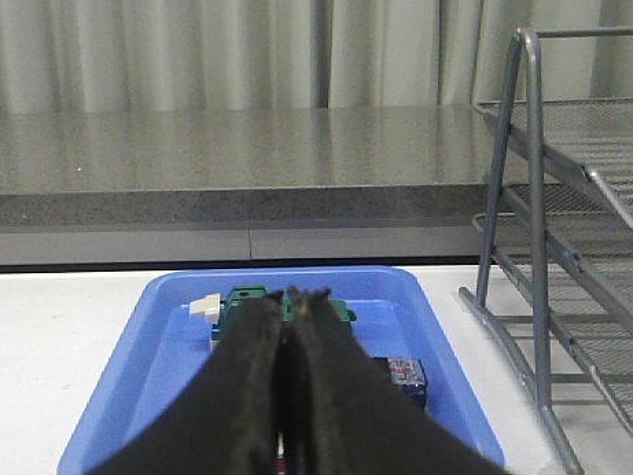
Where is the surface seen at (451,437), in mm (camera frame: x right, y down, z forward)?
(14, 21, 73)

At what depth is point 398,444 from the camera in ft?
0.234

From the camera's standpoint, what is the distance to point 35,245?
2.552 ft

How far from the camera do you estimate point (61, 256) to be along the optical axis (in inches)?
30.93

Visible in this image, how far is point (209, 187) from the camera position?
76.4cm

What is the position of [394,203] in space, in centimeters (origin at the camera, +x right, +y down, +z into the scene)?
(8.9, -3.8, 76.7)

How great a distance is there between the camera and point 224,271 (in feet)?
2.288

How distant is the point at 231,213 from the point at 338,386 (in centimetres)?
69.4

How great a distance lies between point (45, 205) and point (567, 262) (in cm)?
56.3

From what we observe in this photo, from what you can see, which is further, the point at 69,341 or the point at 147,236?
the point at 147,236

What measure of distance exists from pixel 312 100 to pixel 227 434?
3.961ft

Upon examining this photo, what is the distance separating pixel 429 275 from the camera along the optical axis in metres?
0.757

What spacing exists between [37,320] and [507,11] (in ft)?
3.157

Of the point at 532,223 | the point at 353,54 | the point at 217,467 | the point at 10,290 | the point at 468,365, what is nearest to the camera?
the point at 217,467

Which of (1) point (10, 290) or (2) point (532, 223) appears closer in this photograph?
(2) point (532, 223)

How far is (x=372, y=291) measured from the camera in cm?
68.7

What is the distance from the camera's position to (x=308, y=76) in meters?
1.230

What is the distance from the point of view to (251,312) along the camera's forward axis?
11.0 centimetres

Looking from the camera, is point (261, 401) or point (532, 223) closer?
point (261, 401)

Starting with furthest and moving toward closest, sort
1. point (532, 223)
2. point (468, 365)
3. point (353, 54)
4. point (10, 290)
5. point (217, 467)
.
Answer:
point (353, 54)
point (10, 290)
point (468, 365)
point (532, 223)
point (217, 467)

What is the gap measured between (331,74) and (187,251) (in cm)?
57.8

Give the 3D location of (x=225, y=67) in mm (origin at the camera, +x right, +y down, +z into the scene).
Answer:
(-171, -321, 1247)

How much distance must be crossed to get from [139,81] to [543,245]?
1.019 m
